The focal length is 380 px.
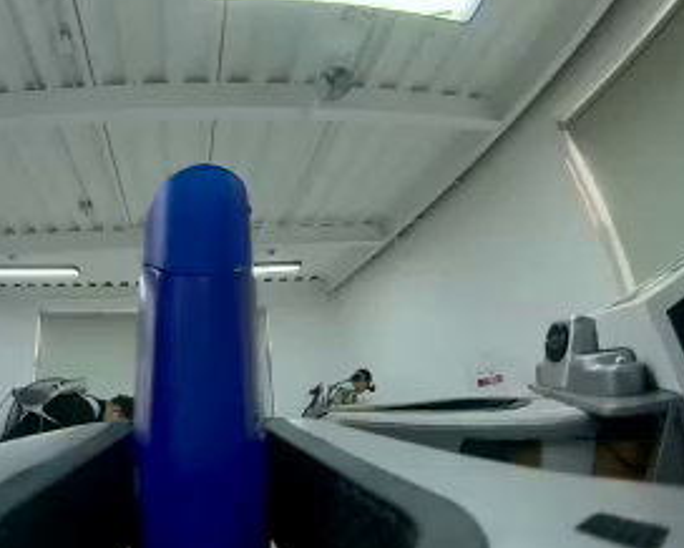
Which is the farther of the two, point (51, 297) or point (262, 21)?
point (51, 297)

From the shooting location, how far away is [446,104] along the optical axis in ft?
8.199

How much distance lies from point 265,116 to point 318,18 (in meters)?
0.608

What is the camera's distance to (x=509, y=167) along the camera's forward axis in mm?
2971

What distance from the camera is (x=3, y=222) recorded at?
259.4 centimetres

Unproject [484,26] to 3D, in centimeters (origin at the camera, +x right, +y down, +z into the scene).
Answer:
(89.7, -135.0, 201.4)

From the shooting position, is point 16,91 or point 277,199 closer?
point 16,91

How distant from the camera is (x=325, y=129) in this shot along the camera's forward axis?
2.569 m

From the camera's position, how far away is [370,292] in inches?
194.48

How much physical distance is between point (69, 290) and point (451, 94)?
4950mm

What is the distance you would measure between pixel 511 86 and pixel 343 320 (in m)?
3.814

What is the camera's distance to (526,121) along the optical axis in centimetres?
276.9

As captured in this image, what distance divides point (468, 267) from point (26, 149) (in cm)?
360.4

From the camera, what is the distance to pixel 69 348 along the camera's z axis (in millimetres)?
4299

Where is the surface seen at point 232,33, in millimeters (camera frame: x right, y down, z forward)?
(-469, -1204, 1637)

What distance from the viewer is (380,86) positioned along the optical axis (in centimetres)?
231.2

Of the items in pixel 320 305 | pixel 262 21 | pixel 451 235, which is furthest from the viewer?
pixel 320 305
